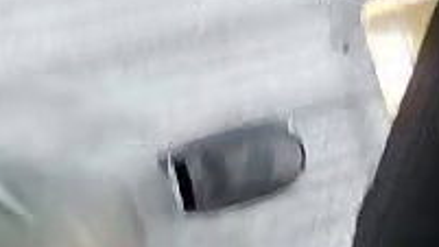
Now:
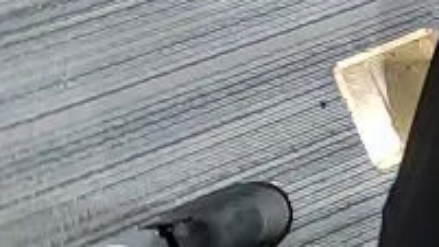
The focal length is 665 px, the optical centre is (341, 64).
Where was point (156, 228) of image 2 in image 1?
[170, 162]
